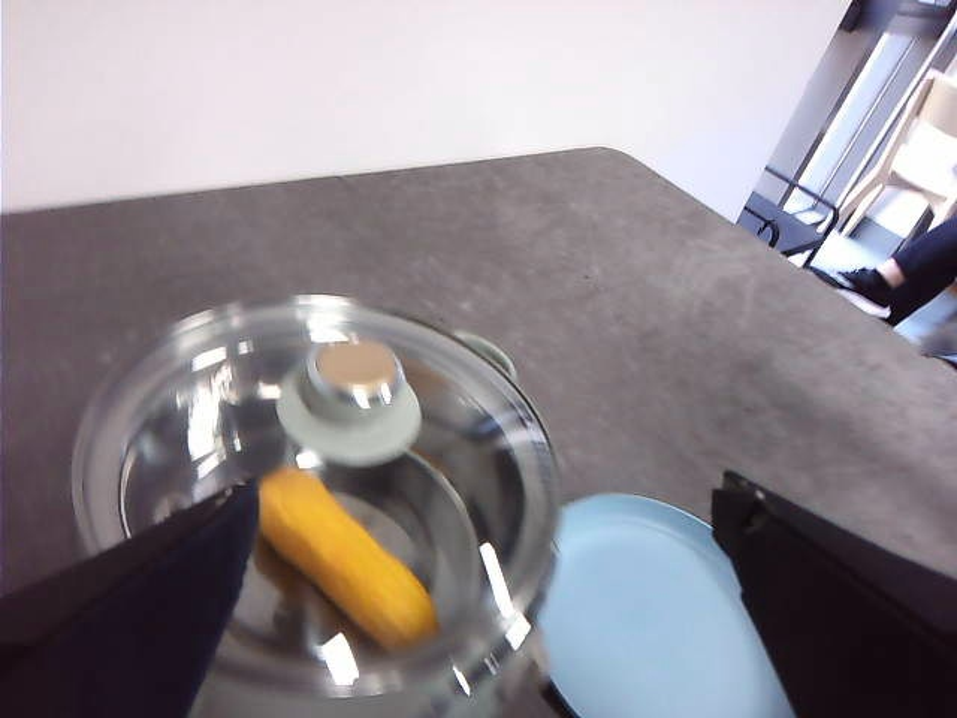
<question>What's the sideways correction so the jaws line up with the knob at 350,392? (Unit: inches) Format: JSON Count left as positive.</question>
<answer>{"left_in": 2.5}</answer>
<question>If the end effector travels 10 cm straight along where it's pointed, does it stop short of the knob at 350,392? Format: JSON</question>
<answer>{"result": true}</answer>
